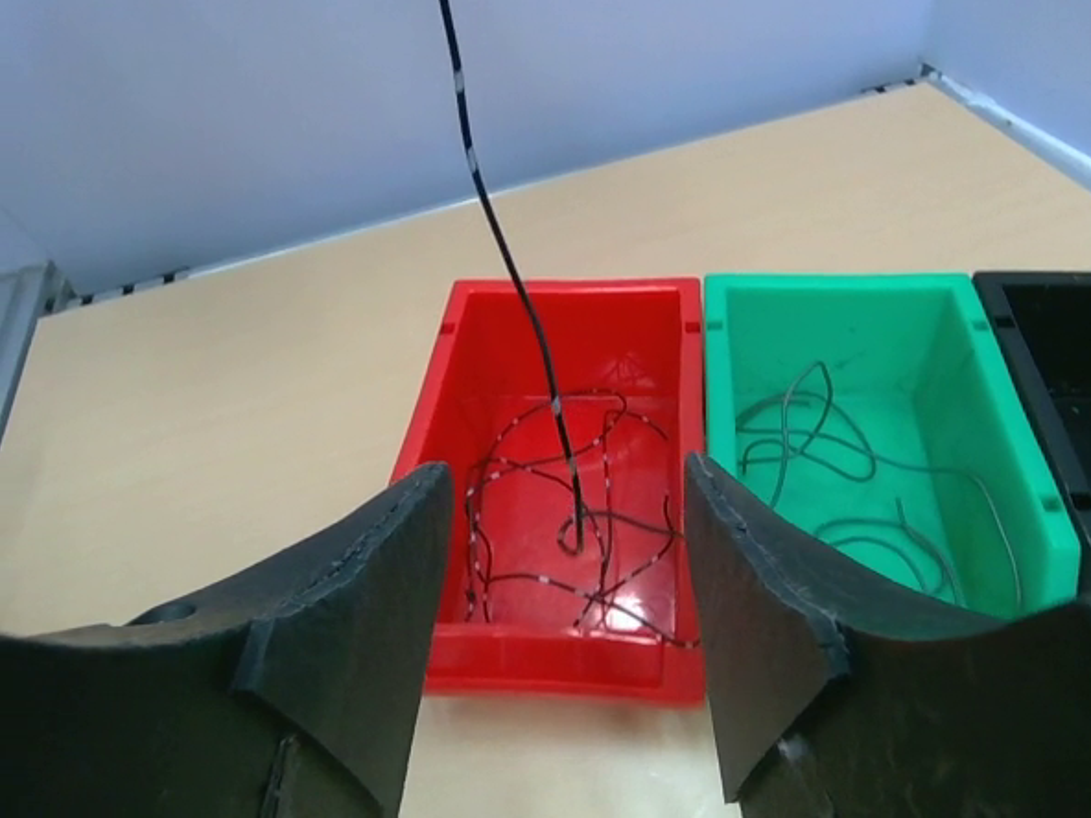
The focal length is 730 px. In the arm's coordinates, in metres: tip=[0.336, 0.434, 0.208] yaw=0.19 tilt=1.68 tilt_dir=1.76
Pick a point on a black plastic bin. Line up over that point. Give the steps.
Black plastic bin: pixel (1090, 339)
Spot straight below the gripper: (610, 774)
Error right in the picture ≈ 0.232 m
Error up in the picture ≈ 0.162 m
Picture right, in the arm's axes = (cos(yaw), sin(yaw)) = (cos(0.19), sin(0.19)) = (0.982, 0.189)
Picture up, in the arm's axes = (-sin(yaw), cos(yaw)) = (-0.189, 0.982)
Move = error right * picture right + error up * picture up = 0.232 * (0.982, 0.189) + 0.162 * (-0.189, 0.982) = (0.197, 0.203) m
Goal = tip + move = (0.336, 0.434) + (0.197, 0.203) = (0.533, 0.637) m
Distance to move = sqrt(0.197^2 + 0.203^2) = 0.283 m
Lined up to begin with (within 0.02 m)? 0.283 >= 0.02, so no
